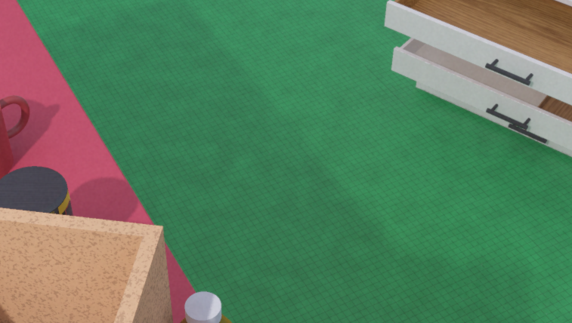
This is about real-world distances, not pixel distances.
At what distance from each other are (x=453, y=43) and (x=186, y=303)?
57.04 inches

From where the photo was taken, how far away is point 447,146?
7.899ft

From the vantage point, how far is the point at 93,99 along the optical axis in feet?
8.276

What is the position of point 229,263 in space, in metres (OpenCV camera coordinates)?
(-0.127, 0.229, 2.108)

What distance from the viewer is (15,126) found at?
1.114 metres

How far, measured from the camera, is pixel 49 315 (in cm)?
81.6

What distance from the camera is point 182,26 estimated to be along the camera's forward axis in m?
2.776

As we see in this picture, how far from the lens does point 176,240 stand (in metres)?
2.156

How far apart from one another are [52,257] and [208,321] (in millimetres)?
136

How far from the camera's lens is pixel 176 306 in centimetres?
95.5

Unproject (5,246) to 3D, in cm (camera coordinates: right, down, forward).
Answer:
(-22.6, 6.9, 75.9)

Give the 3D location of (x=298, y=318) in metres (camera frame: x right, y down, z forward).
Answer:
(0.026, 0.332, 2.001)

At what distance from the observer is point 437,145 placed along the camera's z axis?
94.85 inches

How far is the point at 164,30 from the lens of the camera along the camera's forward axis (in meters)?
2.758
